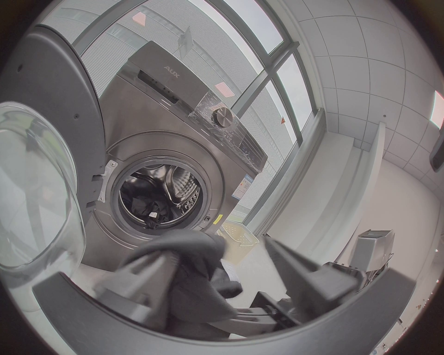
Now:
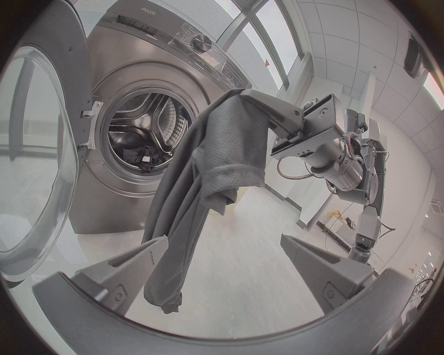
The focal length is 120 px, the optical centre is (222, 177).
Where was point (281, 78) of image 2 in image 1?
[295, 134]
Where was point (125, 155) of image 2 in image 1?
[133, 205]
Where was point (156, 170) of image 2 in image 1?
[160, 228]
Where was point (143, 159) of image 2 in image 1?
[150, 214]
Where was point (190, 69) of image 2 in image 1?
[207, 144]
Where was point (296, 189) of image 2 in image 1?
[303, 246]
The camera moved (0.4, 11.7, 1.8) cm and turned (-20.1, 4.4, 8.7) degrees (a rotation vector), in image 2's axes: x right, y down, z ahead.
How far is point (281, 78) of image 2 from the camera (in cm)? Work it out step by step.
Same point in image 1: (295, 134)
Lens distortion: too large to triangulate
Estimated depth ≈ 159.4 cm
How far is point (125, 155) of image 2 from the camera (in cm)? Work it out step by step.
Same point in image 1: (133, 205)
Lens distortion: too large to triangulate
Estimated depth ≈ 41.5 cm
